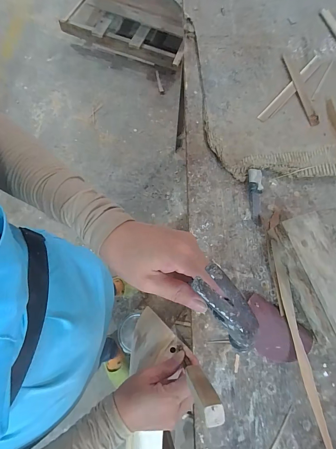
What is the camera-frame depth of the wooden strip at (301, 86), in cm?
56.6
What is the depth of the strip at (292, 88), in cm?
56.7
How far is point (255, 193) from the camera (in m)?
0.482
